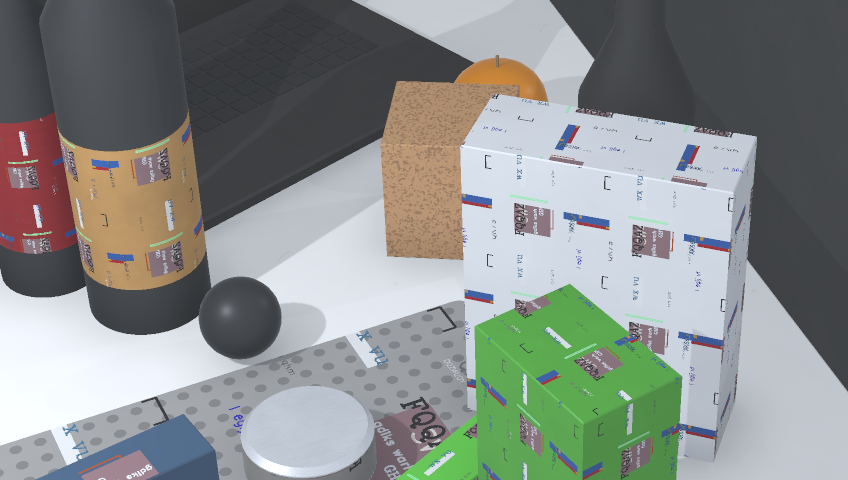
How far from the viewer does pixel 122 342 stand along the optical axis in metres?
1.32

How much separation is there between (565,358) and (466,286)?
16.1 centimetres

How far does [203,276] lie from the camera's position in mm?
1332

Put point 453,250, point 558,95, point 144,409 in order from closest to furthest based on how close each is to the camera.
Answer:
point 144,409 → point 453,250 → point 558,95

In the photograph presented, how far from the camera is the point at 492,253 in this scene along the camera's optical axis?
45.72 inches

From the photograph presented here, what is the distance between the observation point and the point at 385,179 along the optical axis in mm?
1345

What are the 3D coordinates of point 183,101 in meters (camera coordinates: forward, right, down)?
(1.252, -0.160, -0.092)

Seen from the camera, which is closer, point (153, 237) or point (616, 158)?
point (616, 158)

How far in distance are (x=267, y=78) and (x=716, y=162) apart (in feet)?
1.87

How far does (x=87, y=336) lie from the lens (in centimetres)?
132.4

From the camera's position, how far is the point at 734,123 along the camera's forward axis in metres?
1.65

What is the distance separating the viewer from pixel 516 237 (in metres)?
1.15

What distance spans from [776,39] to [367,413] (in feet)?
1.76

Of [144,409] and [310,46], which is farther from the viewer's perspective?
[310,46]

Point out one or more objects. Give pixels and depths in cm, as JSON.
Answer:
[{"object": "box", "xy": [615, 236], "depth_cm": 112.0}]

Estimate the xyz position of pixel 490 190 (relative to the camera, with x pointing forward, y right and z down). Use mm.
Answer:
(1134, 40, -30)

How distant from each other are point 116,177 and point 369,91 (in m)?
0.36

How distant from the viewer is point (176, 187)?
1.27 metres
